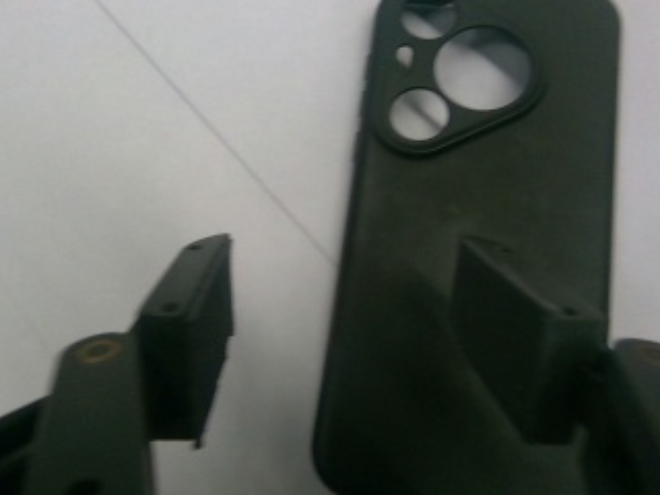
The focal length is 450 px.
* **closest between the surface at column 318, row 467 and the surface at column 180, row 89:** The surface at column 318, row 467
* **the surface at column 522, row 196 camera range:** 13.7 centimetres
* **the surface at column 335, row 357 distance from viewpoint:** 13.0 centimetres
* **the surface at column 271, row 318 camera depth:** 14.3 centimetres
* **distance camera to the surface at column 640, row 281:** 13.8 centimetres
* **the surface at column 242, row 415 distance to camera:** 13.8 centimetres
